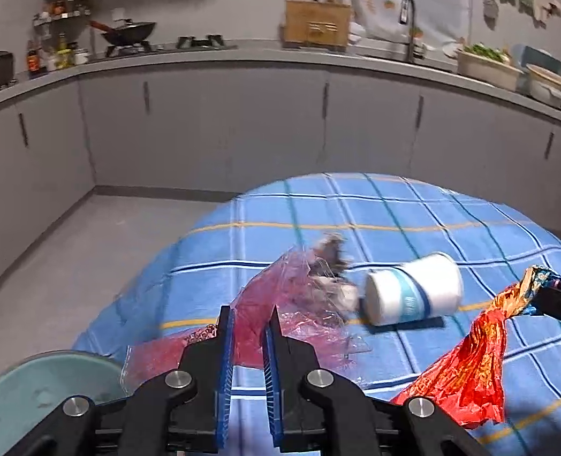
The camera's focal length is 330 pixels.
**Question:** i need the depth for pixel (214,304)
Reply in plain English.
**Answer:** Seen from the camera, pixel (214,304) lies at a depth of 31.2 cm.

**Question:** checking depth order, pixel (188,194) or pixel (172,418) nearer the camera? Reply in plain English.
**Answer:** Checking pixel (188,194) against pixel (172,418), the one with less depth is pixel (172,418).

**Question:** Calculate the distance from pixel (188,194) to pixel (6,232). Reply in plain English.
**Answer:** From pixel (188,194) to pixel (6,232) it is 94.7 cm.

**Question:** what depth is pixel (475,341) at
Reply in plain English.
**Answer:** Looking through the camera, pixel (475,341) is about 15.5 cm away.

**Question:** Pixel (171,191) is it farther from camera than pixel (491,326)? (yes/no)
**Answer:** Yes.

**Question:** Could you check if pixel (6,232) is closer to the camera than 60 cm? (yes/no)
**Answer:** No.

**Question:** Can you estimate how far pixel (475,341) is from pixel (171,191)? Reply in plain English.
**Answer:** Taking depth into account, pixel (171,191) and pixel (475,341) are 169.8 cm apart.

